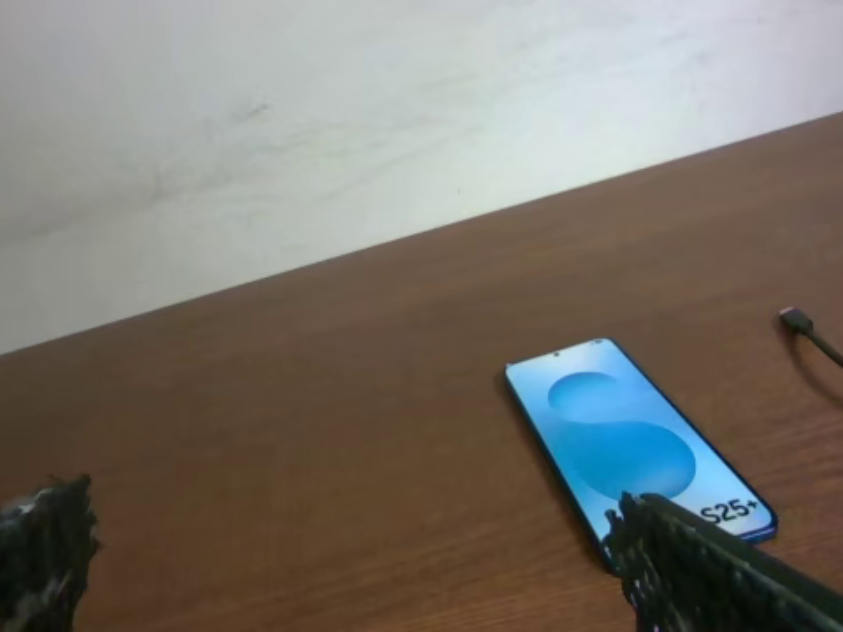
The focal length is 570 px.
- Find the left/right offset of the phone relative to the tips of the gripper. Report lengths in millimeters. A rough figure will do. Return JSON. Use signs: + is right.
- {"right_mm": 135}
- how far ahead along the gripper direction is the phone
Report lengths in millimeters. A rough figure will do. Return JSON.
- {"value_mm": 167}
